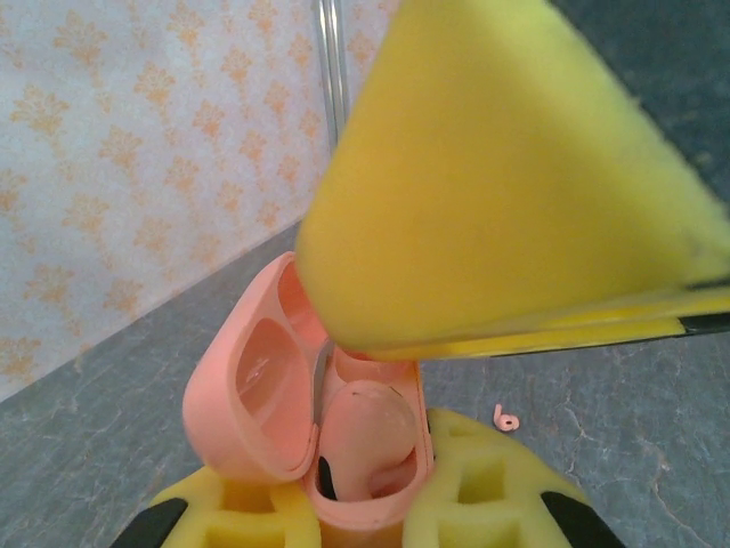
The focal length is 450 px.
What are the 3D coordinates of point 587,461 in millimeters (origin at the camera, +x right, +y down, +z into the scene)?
(203, 166, 396)

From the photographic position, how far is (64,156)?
523mm

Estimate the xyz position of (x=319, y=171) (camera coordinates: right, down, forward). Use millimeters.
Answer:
(-79, -206, 898)

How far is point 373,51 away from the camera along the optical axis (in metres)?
0.783

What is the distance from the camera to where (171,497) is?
2.52 inches

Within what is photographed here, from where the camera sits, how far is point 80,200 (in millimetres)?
549

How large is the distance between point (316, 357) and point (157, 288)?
64.5 centimetres

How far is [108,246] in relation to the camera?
1.934 feet

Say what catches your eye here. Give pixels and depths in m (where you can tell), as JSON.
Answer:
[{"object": "loose earbud", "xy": [505, 418], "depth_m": 0.436}, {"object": "coral-pink charging case", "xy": [245, 393]}]

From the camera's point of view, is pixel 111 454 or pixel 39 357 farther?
pixel 39 357

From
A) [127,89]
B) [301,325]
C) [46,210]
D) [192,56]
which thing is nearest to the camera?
[301,325]

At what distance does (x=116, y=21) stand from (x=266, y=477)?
0.644 m

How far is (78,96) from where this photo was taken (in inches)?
20.48

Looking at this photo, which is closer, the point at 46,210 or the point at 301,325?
the point at 301,325

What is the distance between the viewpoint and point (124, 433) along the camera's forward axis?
46.3 cm

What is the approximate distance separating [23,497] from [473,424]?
0.499 m

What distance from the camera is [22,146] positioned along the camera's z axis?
1.599 ft

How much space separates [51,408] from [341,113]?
66.0 centimetres
